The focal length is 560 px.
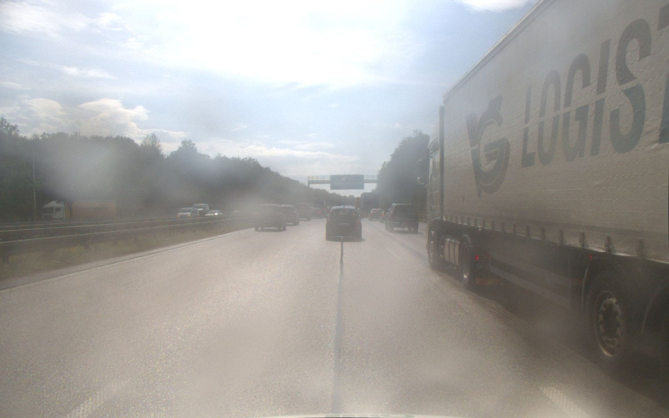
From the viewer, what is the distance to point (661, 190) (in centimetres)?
440

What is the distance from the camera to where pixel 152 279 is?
39.1ft

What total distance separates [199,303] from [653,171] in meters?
6.77

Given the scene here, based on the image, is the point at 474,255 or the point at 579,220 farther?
the point at 474,255

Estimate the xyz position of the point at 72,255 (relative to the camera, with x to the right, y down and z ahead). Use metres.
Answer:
(-7.10, 1.27, 14.95)

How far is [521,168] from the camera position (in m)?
7.72

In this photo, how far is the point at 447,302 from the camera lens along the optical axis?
9563 mm

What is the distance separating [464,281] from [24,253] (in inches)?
382

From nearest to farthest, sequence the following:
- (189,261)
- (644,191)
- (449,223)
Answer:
(644,191)
(449,223)
(189,261)

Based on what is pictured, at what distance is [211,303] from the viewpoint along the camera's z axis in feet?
29.4

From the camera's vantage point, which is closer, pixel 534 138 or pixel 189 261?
pixel 534 138

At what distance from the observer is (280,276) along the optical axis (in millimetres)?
12515

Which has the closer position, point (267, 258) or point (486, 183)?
point (486, 183)

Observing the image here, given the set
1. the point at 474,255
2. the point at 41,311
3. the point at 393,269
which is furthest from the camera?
the point at 393,269

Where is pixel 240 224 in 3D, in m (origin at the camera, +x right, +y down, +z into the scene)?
(-7.30, 1.31, 41.47)

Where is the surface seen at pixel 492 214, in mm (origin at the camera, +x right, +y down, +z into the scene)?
(2455, 133, 9064)

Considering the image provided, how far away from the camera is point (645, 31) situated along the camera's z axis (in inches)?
182

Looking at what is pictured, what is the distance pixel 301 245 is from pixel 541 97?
55.3 feet

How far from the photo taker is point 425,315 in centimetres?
804

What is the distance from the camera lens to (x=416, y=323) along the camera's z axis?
770cm

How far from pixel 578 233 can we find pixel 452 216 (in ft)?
21.3

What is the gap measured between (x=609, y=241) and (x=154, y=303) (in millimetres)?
6596

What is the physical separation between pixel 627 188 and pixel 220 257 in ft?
46.4
